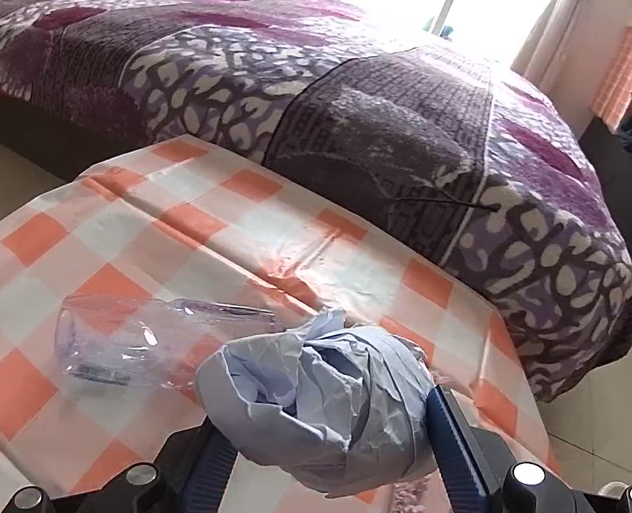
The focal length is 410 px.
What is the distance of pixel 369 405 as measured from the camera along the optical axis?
0.342 feet

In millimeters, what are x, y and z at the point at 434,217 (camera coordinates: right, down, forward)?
(143, -49, 483)

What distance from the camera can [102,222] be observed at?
0.359 metres

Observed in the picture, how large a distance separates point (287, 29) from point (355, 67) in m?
0.294

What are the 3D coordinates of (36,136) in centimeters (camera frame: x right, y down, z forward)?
(-62.0, -28.1, 72.6)

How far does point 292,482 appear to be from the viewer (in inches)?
9.54

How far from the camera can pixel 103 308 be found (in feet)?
0.978

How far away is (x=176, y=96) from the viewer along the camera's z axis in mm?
542

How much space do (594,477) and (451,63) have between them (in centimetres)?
113.1

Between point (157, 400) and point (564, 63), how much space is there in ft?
8.265

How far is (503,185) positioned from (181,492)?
504 millimetres

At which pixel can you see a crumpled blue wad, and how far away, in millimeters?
(318, 400), 100 millimeters

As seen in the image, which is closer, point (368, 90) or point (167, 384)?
point (167, 384)

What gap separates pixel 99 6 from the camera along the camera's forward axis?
75.4 centimetres

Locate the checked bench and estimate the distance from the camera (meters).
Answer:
(13, 387), 0.226 meters

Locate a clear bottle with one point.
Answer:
(146, 341)

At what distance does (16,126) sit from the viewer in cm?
74.7

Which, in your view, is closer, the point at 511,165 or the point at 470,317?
the point at 470,317

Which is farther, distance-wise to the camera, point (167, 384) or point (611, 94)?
point (611, 94)

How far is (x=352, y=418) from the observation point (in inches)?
3.94
